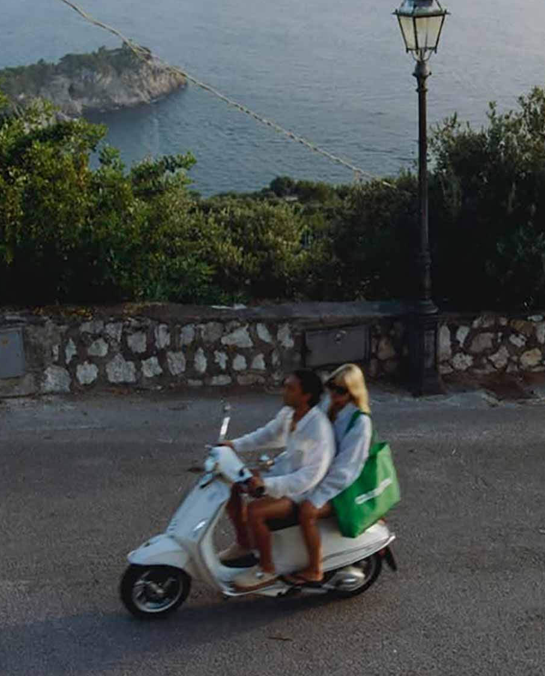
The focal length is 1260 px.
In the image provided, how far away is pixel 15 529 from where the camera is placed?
847cm

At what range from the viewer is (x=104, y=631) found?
7266 mm

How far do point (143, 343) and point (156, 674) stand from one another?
4412 millimetres

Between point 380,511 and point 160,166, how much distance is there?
5.77 metres

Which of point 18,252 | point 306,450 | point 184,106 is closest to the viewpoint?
point 306,450

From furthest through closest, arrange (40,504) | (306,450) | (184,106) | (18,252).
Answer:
(184,106) > (18,252) > (40,504) > (306,450)

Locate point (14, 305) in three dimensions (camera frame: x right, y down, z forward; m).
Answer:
(-2.20, -0.27, 10.86)

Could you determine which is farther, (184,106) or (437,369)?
(184,106)

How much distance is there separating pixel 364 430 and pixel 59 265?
4.53 metres

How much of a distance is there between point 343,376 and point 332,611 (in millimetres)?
1470

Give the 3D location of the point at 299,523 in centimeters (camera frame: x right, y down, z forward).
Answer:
(16, 110, 746)

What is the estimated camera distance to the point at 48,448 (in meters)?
9.72

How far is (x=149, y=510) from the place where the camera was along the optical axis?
8.74m

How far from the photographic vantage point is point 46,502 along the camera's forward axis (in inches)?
349

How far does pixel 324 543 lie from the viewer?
24.6 ft

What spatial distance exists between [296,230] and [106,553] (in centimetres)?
581

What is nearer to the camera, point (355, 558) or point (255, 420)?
point (355, 558)

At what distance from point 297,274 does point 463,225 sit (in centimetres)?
168

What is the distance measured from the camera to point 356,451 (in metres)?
7.33

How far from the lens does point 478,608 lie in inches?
299

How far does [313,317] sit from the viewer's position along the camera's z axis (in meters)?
11.0

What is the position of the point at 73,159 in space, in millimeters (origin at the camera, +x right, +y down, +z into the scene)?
(-1823, -1627, 11775)

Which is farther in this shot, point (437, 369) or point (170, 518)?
point (437, 369)
